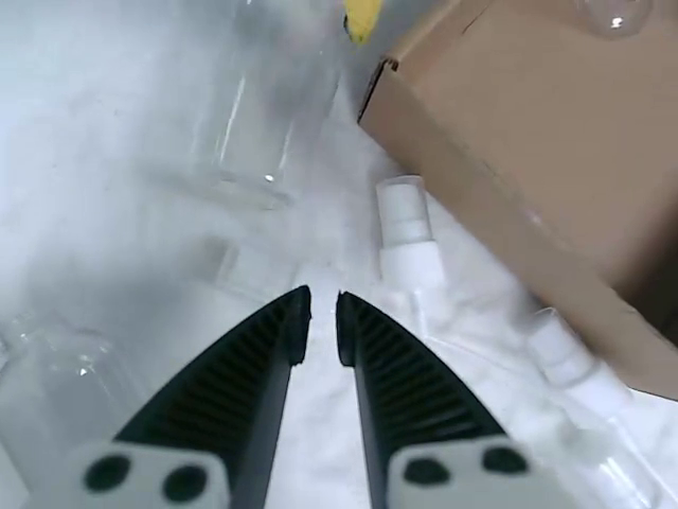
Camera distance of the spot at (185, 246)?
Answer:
18.5 cm.
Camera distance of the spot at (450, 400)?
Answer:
9.4 cm.
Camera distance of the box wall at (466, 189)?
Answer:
17.3 cm.
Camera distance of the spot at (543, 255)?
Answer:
17.0 cm.
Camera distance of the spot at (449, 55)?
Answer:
21.3 cm.
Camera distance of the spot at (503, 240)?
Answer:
18.5 cm.
